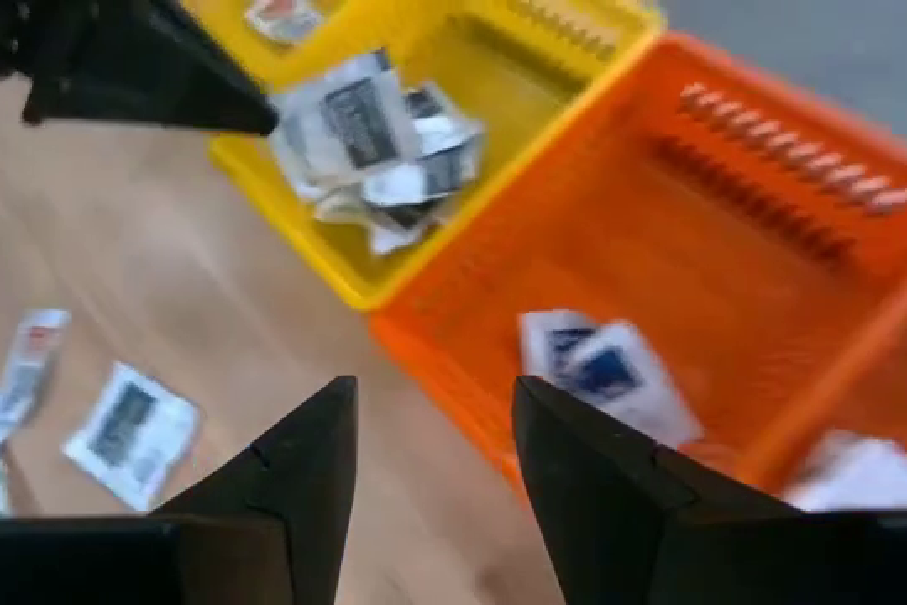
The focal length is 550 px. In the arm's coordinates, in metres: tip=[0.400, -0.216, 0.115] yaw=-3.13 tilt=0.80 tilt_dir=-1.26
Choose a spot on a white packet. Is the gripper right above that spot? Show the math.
White packet: pixel (130, 444)
Going straight down, the gripper lands at: (487, 441)
Error right in the picture ≈ -0.174 m
Error up in the picture ≈ 0.011 m
Picture right, in the arm's axes = (cos(yaw), sin(yaw)) = (cos(-3.13), sin(-3.13)) = (-1.000, -0.012)
Picture up, in the arm's axes = (-sin(yaw), cos(yaw)) = (0.012, -1.000)
Move = error right × picture right + error up × picture up = -0.174 × (-1.000, -0.012) + 0.011 × (0.012, -1.000) = (0.174, -0.009) m
Goal = tip + move = (0.400, -0.216) + (0.174, -0.009) = (0.574, -0.225) m
Length of the move = √(0.174² + (-0.009)²) = 0.174 m
Lined up (within 0.02 m)? 0.174 ≥ 0.02, so no
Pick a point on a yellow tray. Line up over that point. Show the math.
Yellow tray: pixel (524, 57)
Going straight down, the gripper lands at: (487, 441)
Error right in the picture ≈ 0.024 m
Error up in the picture ≈ 0.182 m
Picture right, in the arm's axes = (cos(yaw), sin(yaw)) = (cos(-3.13), sin(-3.13)) = (-1.000, -0.012)
Picture up, in the arm's axes = (-sin(yaw), cos(yaw)) = (0.012, -1.000)
Move = error right × picture right + error up × picture up = 0.024 × (-1.000, -0.012) + 0.182 × (0.012, -1.000) = (-0.022, -0.182) m
Goal = tip + move = (0.400, -0.216) + (-0.022, -0.182) = (0.378, -0.398) m
Length of the move = √((-0.022)² + (-0.182)²) = 0.183 m
Lined up before moving (within 0.02 m)? 0.183 ≥ 0.02, so no
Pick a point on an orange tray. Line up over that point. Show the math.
Orange tray: pixel (707, 217)
Going straight down, the gripper lands at: (487, 441)
Error right in the picture ≈ 0.088 m
Error up in the picture ≈ 0.093 m
Picture right, in the arm's axes = (cos(yaw), sin(yaw)) = (cos(-3.13), sin(-3.13)) = (-1.000, -0.012)
Picture up, in the arm's axes = (-sin(yaw), cos(yaw)) = (0.012, -1.000)
Move = error right × picture right + error up × picture up = 0.088 × (-1.000, -0.012) + 0.093 × (0.012, -1.000) = (-0.087, -0.094) m
Goal = tip + move = (0.400, -0.216) + (-0.087, -0.094) = (0.313, -0.310) m
Length of the move = √((-0.087)² + (-0.094)²) = 0.128 m
Lined up before moving (within 0.02 m)? 0.128 ≥ 0.02, so no
